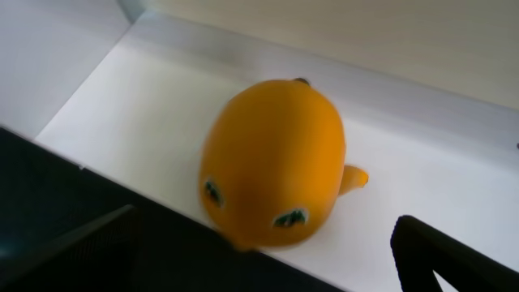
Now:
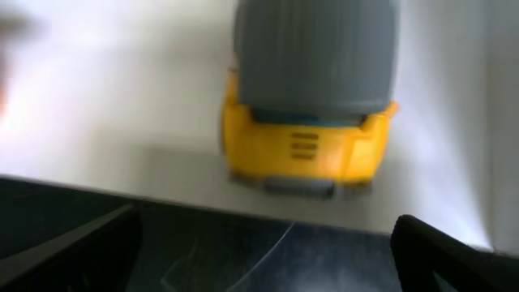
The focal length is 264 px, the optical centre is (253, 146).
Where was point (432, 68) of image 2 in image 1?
out of view
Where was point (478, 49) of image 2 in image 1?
out of view
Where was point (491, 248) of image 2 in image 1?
out of view
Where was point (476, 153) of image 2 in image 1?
out of view
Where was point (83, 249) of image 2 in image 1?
on the gripper
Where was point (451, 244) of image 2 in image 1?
on the gripper
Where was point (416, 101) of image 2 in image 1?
out of view
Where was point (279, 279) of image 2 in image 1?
out of view
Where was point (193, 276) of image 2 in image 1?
out of view
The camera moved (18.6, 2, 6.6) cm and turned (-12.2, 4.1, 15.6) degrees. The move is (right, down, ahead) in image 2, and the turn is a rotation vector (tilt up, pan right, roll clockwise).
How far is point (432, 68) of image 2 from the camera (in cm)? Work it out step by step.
Match in image 1: out of view, so can't triangulate
Depth ≈ 12.2 cm
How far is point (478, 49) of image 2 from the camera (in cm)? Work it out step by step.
Match in image 1: out of view, so can't triangulate
Depth ≈ 12.1 cm
